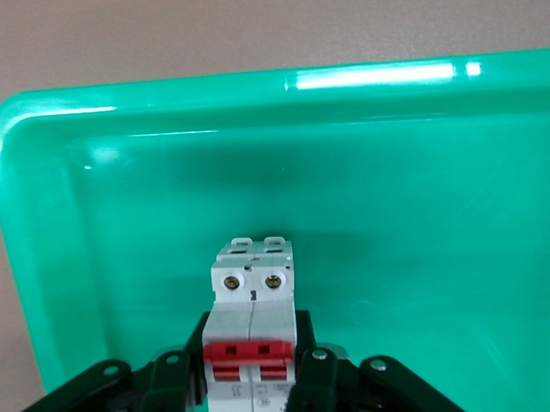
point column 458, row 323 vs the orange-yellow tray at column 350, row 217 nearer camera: Not found
the breaker at column 252, row 330 distance from lens: 122 millimetres
green tray position in the image: column 412, row 196
